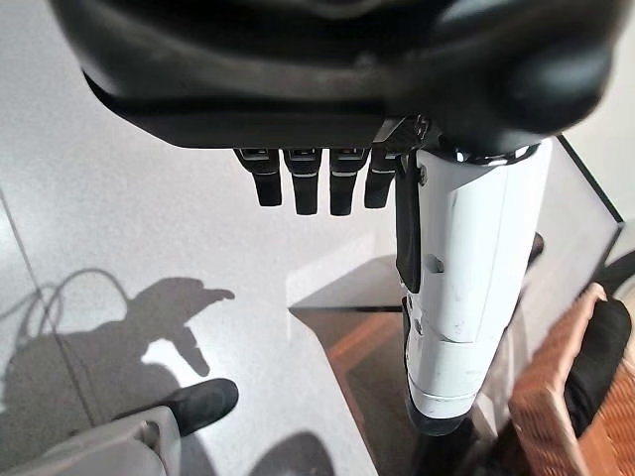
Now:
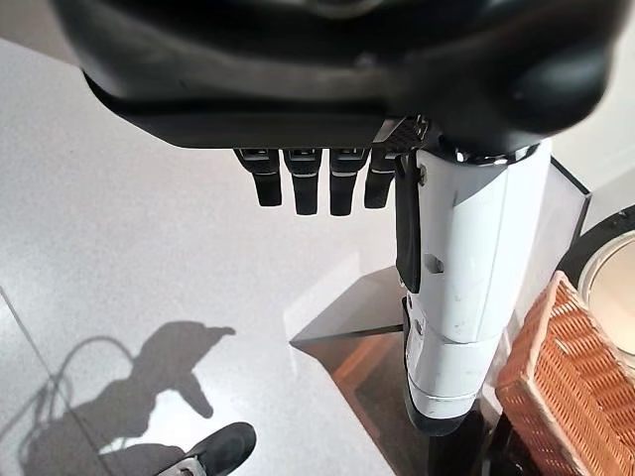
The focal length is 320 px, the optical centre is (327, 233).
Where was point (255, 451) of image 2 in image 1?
[235, 409]
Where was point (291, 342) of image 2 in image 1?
[290, 309]
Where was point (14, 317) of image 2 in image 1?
[10, 225]
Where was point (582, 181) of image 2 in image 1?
[617, 208]
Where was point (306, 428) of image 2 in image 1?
[290, 398]
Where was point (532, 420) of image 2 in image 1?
[547, 438]
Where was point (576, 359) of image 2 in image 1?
hidden
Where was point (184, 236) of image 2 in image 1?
[198, 178]
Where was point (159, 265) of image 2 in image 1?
[168, 202]
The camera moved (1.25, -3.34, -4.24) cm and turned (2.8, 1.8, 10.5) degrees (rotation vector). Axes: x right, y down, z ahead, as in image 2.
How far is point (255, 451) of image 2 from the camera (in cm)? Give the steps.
In image 1: (235, 409)
Lens distortion: small
Without the rotation = (235, 409) rotated by (-2.8, -1.8, -10.5) degrees = (258, 447)
Disparity in y = 447 − 451 = -4 px, too small to triangulate
Depth by eye ≈ 53.9 cm
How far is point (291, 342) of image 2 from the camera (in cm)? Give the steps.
In image 1: (290, 309)
Lens distortion: small
Without the rotation = (290, 309) rotated by (-2.8, -1.8, -10.5) degrees = (295, 332)
Disparity in y = 332 − 342 = -10 px
Pixels from centre = 332 − 233 = 99 px
Depth = (focal length × move down − pixels from centre × move ahead) ÷ disparity = (320 × (-3.34) − 99 × (-4.24)) ÷ (-10) = (-1068.8 − (-419.76)) ÷ (-10) = -649.04 ÷ (-10) = 64.9 cm
